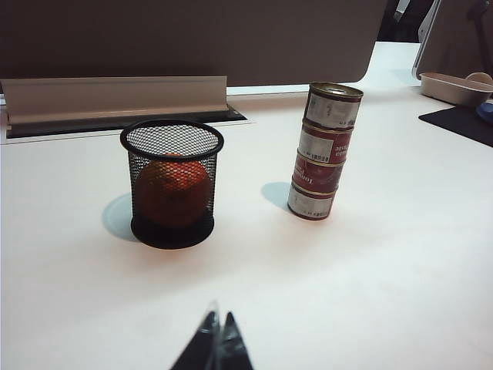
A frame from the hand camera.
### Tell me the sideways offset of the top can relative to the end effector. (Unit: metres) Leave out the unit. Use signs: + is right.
+0.083

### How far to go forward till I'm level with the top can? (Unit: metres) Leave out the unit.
0.265

